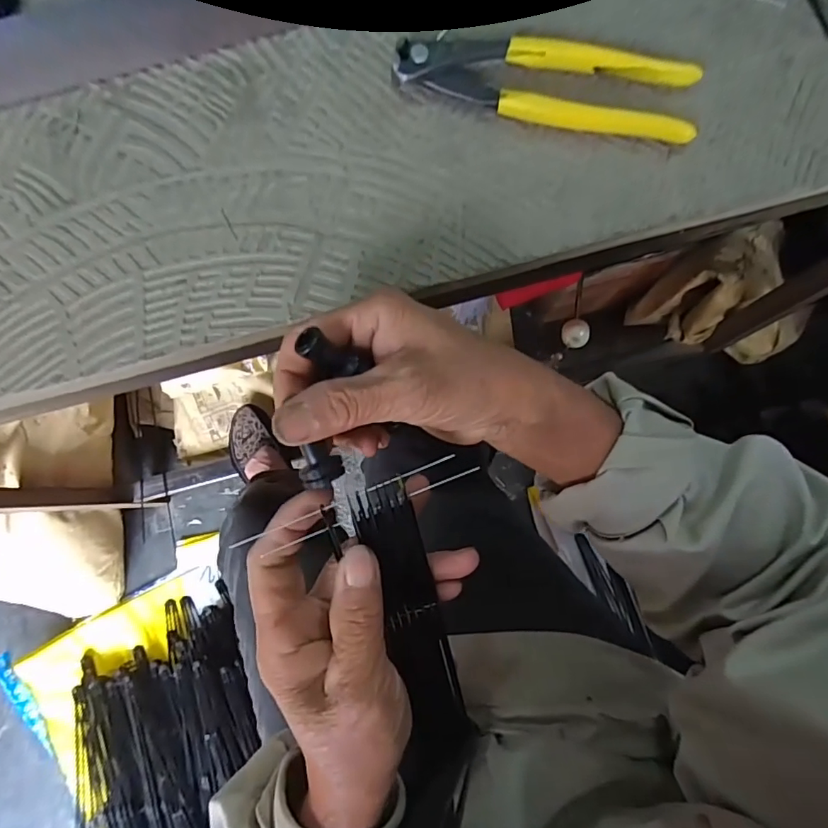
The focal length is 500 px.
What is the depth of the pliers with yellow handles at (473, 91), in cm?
27.7
